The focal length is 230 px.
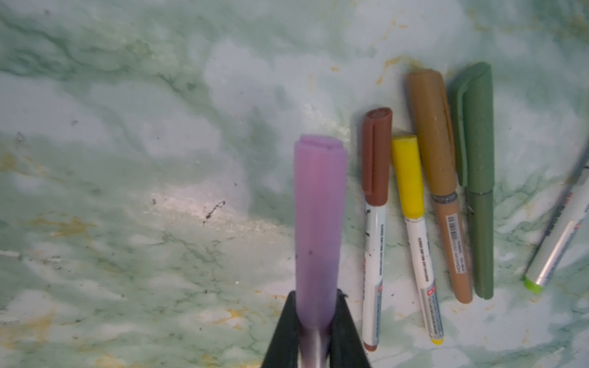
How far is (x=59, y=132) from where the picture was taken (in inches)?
3.77

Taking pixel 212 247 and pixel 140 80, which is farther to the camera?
pixel 212 247

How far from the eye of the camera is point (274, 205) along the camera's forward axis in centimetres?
11.6

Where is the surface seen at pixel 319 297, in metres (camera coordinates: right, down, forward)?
(0.008, 0.031, 0.068)

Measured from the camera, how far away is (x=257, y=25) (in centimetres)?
8.7

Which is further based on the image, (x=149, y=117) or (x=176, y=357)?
(x=176, y=357)

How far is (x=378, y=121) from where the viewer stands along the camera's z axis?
3.69 inches

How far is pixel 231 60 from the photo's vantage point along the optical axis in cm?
9.1

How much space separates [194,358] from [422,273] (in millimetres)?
142

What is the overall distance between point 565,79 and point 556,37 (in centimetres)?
2.2

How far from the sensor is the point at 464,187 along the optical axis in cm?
12.2

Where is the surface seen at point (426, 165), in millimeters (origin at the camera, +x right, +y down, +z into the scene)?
(64, -9, 107)

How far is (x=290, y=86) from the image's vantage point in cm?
9.6

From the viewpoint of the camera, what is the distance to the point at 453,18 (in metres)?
0.090

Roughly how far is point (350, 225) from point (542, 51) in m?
0.122

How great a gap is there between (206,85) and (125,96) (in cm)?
3.1

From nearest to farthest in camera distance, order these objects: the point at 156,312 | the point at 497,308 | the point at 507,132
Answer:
the point at 507,132 → the point at 156,312 → the point at 497,308

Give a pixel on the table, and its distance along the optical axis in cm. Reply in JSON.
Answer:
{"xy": [103, 148], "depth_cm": 9.9}
